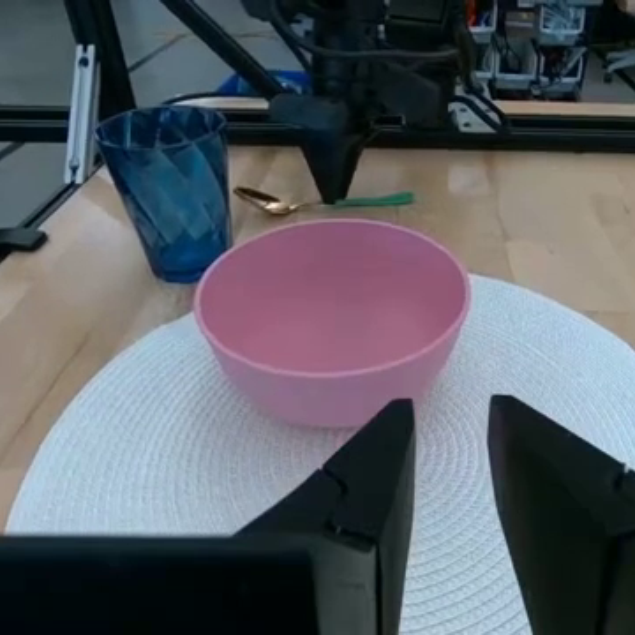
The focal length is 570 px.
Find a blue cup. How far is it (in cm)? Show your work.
Location: (182, 228)
Edges: (159, 108), (171, 281)
Size in pixels = sqrt((171 - 159)^2 + (281 - 108)^2) = 173 px
Actual size: about 13.2 cm
Depth = focal length * actual size / size in pixels = 570 * 13.2 / 173 = 43.5 cm
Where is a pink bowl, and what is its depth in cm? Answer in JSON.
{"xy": [334, 298], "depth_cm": 38.7}
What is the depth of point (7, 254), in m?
0.472
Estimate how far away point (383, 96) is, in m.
0.503
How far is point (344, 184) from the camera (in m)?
0.542
